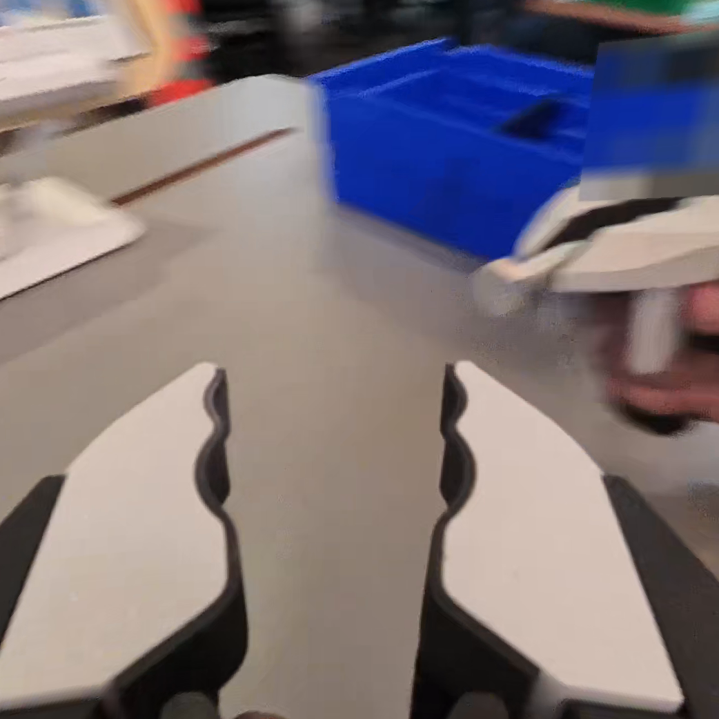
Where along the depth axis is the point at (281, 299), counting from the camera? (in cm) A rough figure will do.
41 centimetres
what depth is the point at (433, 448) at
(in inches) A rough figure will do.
12 inches
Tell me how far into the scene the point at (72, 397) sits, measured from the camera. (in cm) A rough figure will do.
32 centimetres
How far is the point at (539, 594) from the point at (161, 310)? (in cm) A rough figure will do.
37 centimetres
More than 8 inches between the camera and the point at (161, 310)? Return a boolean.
True
